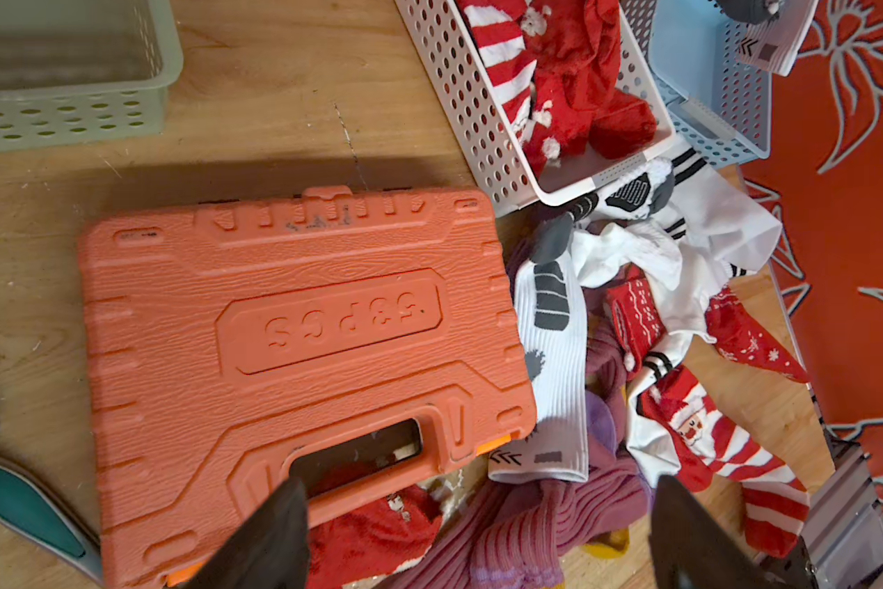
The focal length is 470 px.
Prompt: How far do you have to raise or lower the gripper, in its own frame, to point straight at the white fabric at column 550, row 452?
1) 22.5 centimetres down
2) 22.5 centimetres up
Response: 1)

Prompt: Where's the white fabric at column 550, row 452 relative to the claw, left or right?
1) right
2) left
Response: 1)

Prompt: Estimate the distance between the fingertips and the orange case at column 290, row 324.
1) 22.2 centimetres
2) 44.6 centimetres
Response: 1)

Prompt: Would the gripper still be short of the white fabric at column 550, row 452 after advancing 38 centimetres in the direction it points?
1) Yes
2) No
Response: 2)

